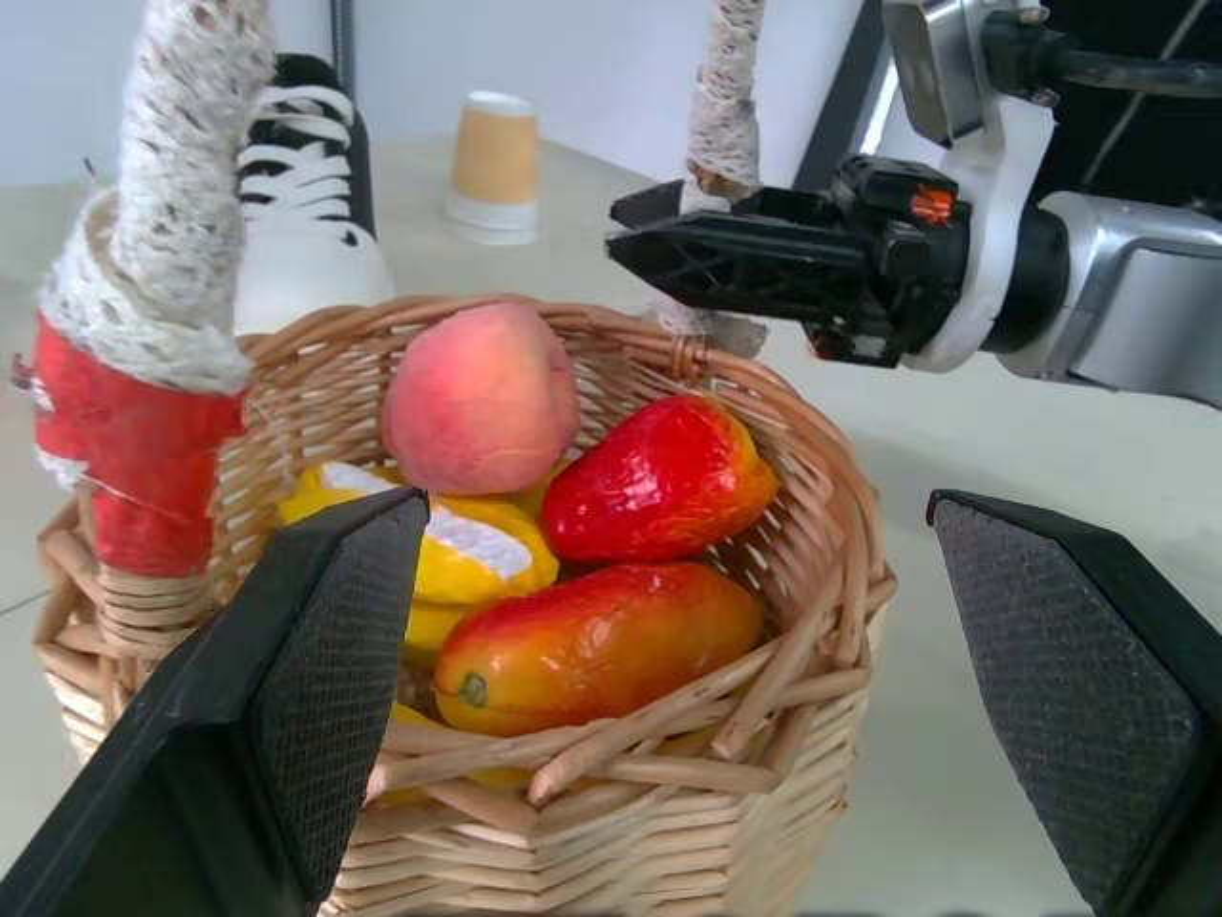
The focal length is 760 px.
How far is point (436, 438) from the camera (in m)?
0.227
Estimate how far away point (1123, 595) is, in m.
0.067
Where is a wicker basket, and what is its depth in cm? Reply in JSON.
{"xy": [711, 826], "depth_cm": 13.8}
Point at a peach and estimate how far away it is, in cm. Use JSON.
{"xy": [482, 419], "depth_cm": 22.3}
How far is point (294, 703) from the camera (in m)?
0.064
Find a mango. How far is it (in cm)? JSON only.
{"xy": [600, 644], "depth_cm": 18.8}
